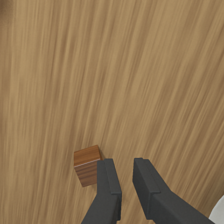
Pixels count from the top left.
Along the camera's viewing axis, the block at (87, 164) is 7.6 in out.
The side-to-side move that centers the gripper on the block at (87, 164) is 0.8 in to the left.
